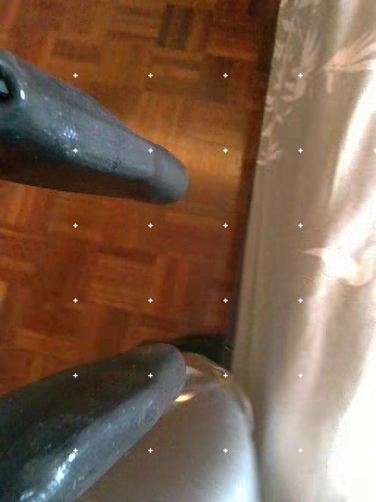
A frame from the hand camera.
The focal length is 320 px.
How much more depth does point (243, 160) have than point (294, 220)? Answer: 42.8 cm.
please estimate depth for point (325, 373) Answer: 23.1 cm.
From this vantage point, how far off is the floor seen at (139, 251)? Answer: 69.9 cm.
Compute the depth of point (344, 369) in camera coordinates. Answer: 22.7 cm.
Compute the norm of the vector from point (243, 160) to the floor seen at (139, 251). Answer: 31.9 cm.
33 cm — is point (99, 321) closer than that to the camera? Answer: No.
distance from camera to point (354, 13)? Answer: 29.3 cm.
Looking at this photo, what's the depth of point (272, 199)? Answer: 36.8 cm.
